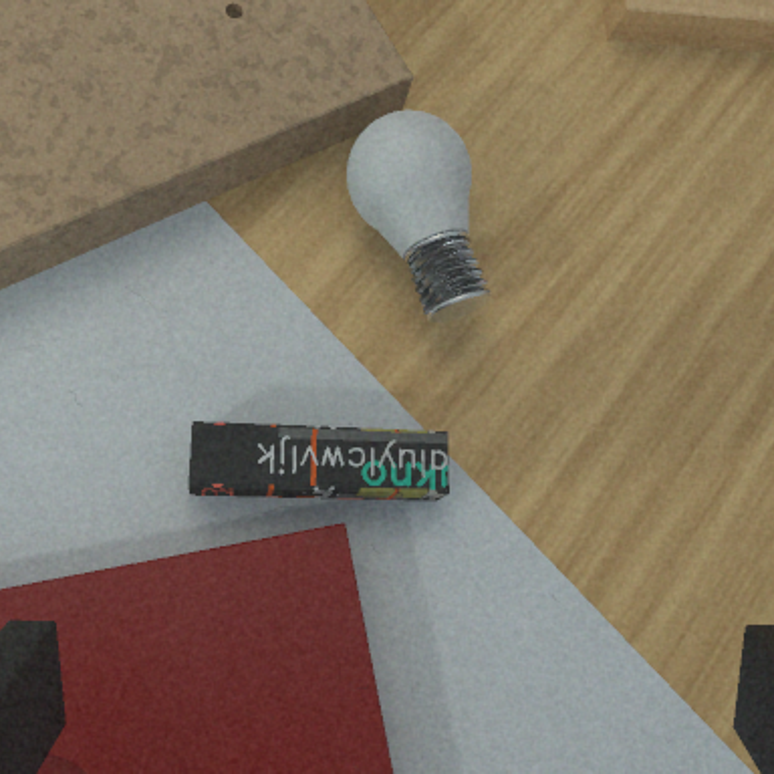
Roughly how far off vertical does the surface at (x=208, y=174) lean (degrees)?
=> 1 deg
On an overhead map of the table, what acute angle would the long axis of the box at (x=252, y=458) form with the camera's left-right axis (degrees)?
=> 0 deg
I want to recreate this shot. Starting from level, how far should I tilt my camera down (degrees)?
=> 72 deg
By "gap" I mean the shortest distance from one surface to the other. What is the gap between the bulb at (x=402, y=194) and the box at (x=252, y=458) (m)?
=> 0.03 m
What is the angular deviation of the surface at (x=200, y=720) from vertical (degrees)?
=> 90 deg
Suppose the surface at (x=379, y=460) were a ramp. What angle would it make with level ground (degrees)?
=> 0 deg
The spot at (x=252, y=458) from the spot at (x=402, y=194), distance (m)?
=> 0.07 m
